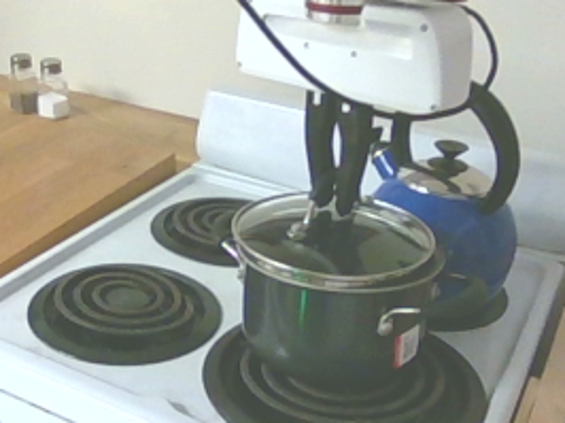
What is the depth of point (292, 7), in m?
0.647
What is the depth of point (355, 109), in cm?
63.8
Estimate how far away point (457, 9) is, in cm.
56.8
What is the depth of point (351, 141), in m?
0.650
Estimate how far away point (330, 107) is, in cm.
65.8
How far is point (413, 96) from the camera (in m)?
0.587
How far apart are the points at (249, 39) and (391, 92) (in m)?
0.144
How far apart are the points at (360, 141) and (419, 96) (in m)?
0.079
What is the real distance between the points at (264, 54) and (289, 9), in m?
0.046
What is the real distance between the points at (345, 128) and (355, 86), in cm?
4.0
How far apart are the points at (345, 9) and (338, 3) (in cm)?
0.7
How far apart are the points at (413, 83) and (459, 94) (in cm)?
3.2
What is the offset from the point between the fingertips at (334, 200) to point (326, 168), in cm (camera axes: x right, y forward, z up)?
-1.0, -1.6, 2.5
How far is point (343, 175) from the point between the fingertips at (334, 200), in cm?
3.4
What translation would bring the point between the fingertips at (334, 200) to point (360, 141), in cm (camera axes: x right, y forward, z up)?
1.2, -4.0, 4.4
